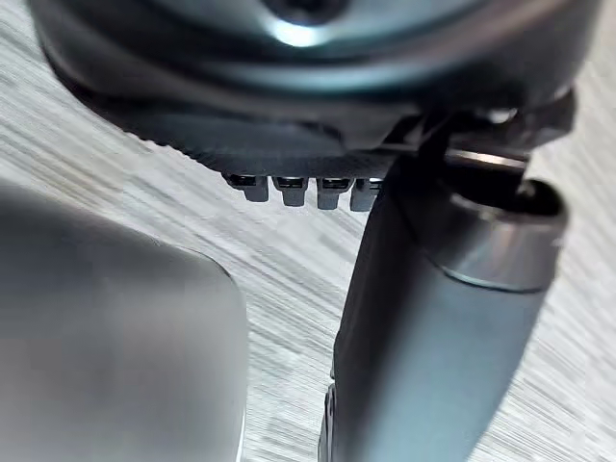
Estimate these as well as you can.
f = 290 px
How far off is the spot at (47, 218) from the spot at (472, 357) (m)? Digits only.
Answer:
0.125
Calculate the distance from the spot at (131, 377) to the spot at (113, 132). Answer in m. Digits only.
Answer:
0.643
Can you tell how far the spot at (113, 132) is from the camera (m)? Digits only.
Answer:
0.563
Tell me how far into the scene the spot at (134, 243) sits, measured from the camera. Answer in m. Digits only.
Answer:
0.135
